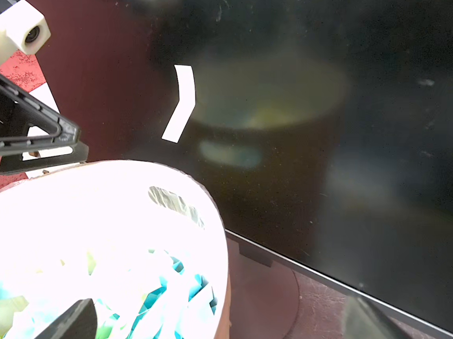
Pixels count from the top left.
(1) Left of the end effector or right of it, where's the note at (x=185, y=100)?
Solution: left
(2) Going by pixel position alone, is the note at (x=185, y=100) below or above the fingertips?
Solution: above
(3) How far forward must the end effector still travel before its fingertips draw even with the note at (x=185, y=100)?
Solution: around 20.9cm
